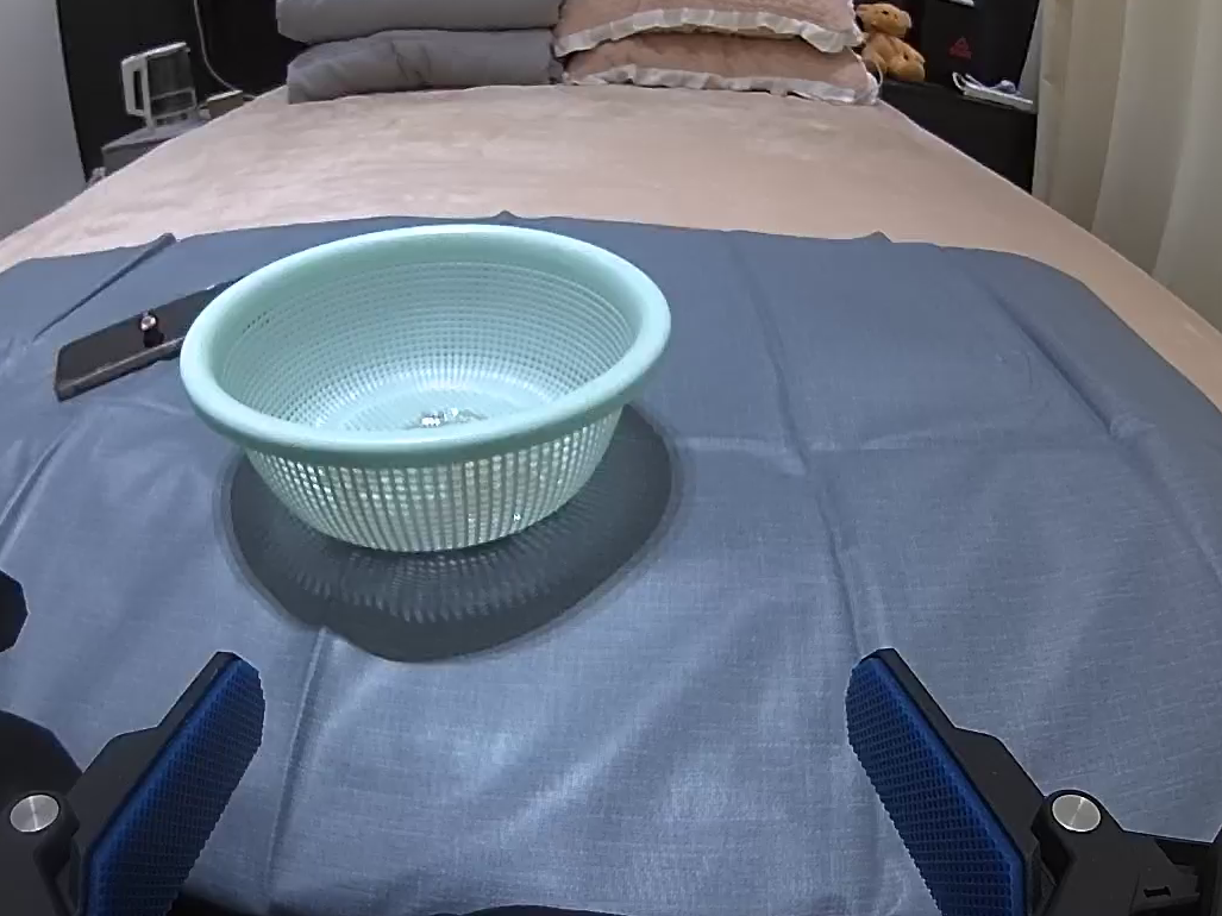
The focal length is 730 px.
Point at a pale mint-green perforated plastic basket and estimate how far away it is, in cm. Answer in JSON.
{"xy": [425, 388], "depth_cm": 39.1}
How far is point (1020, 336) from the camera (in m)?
0.424
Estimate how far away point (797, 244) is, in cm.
55.6
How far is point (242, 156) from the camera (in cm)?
96.3
